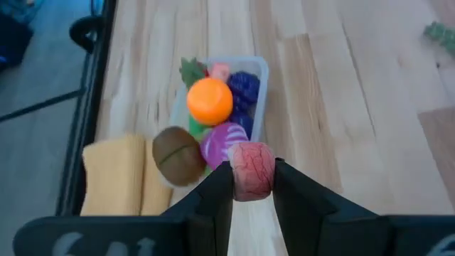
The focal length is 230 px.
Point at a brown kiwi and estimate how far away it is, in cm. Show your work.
Pixel: (178, 156)
Opposite edges: (167, 128), (188, 183)
Span in the image = √((188 − 167)² + (183 − 128)²) = 59 px
Physical span ≈ 6.2 cm
Distance = focal length × physical span / span in the image = 230 × 6.2 / 59 = 24.2 cm
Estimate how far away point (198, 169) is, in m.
0.233
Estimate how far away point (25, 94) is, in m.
2.298
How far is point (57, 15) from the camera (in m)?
2.588
